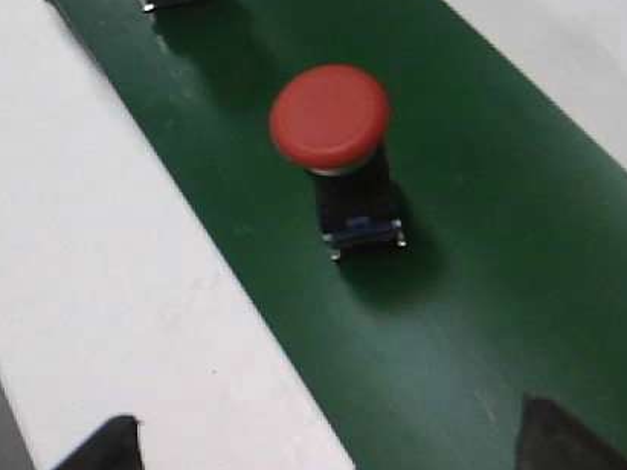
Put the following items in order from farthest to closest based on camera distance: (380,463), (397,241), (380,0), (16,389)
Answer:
(16,389)
(380,0)
(397,241)
(380,463)

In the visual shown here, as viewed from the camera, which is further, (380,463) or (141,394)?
(141,394)

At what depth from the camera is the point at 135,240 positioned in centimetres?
39.8

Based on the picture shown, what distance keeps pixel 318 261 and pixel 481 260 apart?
63 mm

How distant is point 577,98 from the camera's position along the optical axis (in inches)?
14.91

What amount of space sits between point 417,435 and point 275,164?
0.128 m

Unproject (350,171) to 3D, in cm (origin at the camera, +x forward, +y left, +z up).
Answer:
(24.2, -1.2, 2.0)

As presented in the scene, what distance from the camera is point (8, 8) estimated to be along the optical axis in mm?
495

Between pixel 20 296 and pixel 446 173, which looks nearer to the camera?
pixel 446 173

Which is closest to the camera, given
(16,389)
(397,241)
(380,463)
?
(380,463)

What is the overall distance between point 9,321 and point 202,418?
12.0 cm

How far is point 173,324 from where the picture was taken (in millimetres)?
372

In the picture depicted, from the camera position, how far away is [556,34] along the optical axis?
0.399m

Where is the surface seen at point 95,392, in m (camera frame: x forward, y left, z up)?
(0.364, 0.105, -0.076)

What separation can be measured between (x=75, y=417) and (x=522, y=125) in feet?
0.801

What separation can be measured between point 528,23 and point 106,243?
0.253 metres

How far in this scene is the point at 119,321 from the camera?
1.241 ft

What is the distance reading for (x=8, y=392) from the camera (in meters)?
0.371

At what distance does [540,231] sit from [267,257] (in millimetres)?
106

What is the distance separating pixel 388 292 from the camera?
28.2cm

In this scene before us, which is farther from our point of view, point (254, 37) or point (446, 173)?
point (254, 37)

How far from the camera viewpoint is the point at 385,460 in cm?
25.5

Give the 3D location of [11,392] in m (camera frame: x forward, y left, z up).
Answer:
(0.371, 0.148, -0.078)
